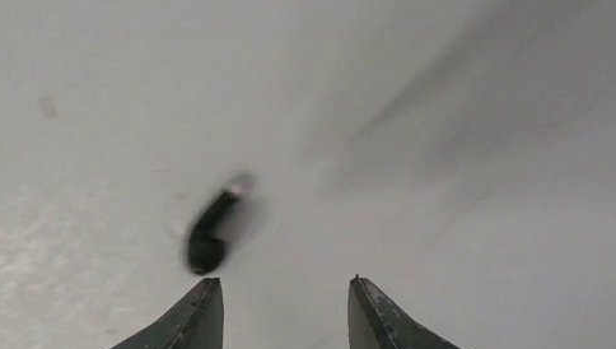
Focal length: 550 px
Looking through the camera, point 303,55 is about 15.8 cm away.
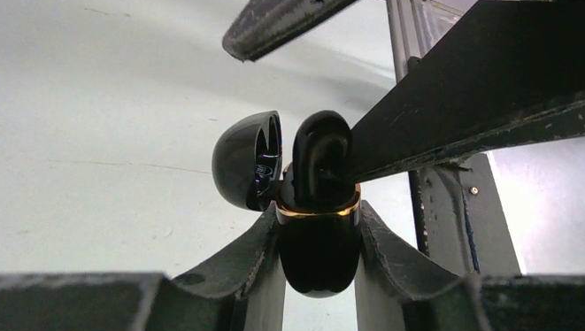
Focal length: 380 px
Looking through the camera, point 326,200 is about 9.7 cm away.
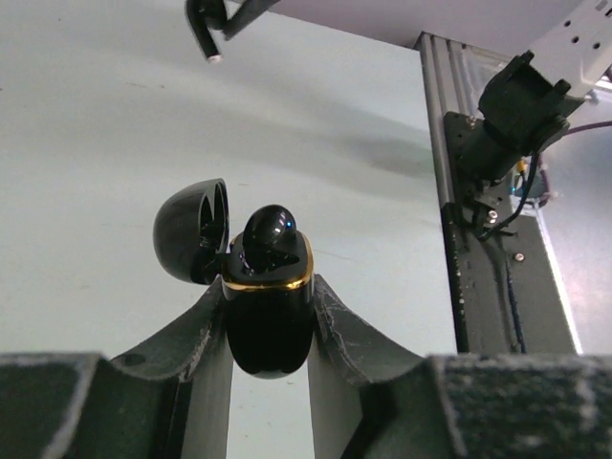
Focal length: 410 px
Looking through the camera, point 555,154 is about 61.5 cm away.
